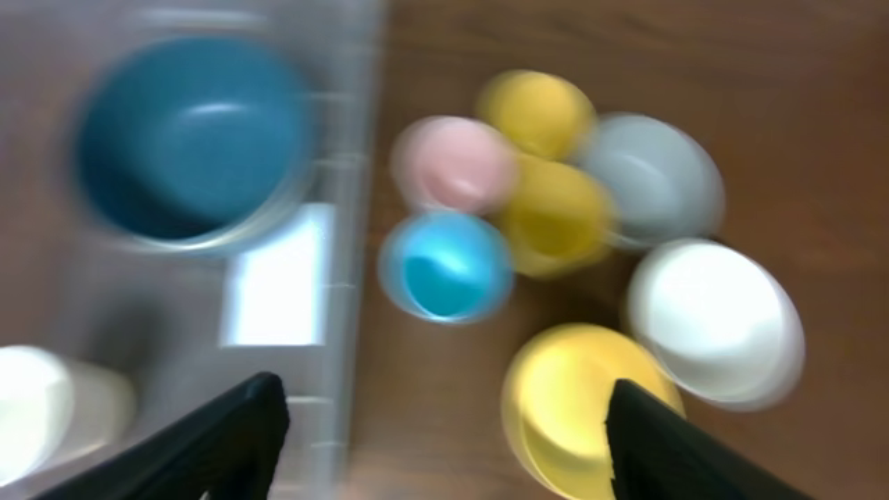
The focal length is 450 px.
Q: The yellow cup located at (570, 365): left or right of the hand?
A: right
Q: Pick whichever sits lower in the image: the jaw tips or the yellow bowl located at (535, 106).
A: the jaw tips
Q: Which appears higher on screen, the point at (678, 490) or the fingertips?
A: the fingertips
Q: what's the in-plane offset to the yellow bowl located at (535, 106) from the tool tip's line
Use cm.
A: right by 7.6 and up by 2.4
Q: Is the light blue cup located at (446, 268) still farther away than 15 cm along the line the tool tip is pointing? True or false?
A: true
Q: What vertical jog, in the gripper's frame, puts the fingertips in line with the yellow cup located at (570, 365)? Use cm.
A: down by 16.9
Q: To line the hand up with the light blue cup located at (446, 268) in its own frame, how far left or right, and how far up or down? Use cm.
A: right by 0.3 and down by 8.3
